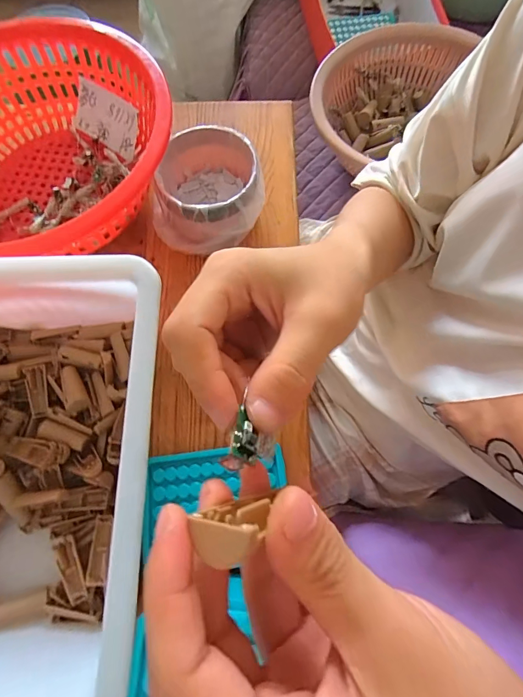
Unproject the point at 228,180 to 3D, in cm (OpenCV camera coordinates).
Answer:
(-4.4, -22.2, 44.2)

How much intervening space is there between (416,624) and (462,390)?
18.3cm

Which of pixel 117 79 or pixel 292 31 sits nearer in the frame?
pixel 117 79

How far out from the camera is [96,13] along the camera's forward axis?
1.315 metres

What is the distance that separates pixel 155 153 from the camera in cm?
33.9

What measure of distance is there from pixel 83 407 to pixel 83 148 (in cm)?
36.0

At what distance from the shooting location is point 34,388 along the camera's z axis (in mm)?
360

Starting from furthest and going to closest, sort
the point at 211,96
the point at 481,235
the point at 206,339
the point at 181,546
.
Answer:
1. the point at 211,96
2. the point at 481,235
3. the point at 206,339
4. the point at 181,546

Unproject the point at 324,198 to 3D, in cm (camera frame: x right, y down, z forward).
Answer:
(10.3, -25.7, 58.3)

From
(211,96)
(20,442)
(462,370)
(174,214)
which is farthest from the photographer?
(211,96)

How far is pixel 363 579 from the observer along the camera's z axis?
0.109m

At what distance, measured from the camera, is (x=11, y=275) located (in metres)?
0.297

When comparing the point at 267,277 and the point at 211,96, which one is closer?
the point at 267,277

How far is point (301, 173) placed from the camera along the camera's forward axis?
597mm

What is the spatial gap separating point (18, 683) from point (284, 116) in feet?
2.076

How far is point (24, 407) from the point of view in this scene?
37.0cm

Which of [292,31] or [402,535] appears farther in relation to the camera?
[292,31]

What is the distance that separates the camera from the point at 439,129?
0.779 ft

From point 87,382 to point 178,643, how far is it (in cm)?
32.3

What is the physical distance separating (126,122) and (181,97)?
0.619 metres

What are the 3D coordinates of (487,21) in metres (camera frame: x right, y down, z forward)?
(0.407, -0.595, 0.600)

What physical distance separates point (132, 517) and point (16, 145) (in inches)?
20.53

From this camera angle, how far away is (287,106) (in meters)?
0.493
